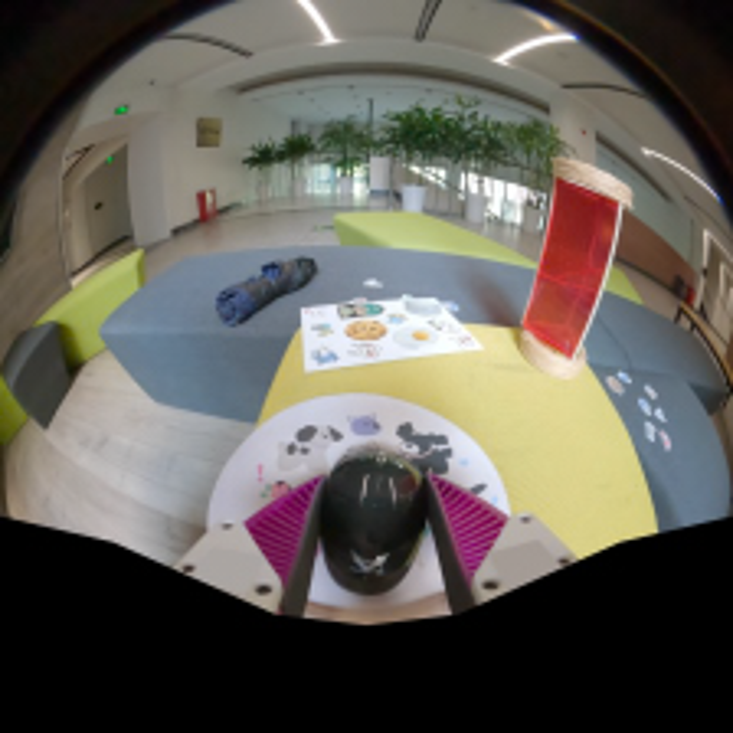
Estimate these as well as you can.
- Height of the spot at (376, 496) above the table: 0.067 m
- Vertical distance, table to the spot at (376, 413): 0.000 m
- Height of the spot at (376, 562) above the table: 0.044 m
